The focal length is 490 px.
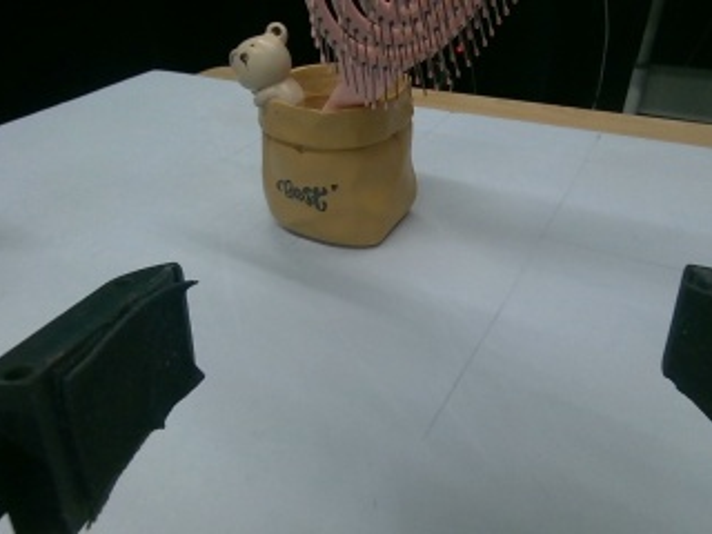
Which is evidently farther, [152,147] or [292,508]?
[152,147]

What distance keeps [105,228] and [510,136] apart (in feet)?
0.924

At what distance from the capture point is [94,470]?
0.065 m

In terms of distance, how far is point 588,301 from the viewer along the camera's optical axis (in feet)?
0.681

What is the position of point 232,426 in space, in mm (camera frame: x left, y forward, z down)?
(45, 179, 58)

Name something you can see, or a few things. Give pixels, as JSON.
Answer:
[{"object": "pink hairbrush", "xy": [401, 36]}]

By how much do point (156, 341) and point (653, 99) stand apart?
1639mm

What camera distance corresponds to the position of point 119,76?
50.07 inches

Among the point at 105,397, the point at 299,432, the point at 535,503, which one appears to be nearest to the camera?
the point at 105,397

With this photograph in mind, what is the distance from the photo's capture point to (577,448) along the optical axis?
155 mm

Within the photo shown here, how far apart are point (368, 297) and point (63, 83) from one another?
4.023 feet

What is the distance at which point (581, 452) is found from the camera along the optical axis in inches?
6.03

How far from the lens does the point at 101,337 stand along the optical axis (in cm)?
6.7

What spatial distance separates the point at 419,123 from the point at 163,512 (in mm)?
323

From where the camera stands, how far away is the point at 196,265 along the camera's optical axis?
0.262 metres

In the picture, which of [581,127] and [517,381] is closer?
[517,381]

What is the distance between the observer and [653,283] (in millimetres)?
211

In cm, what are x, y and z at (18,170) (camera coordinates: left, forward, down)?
(25.8, 38.6, -7.4)
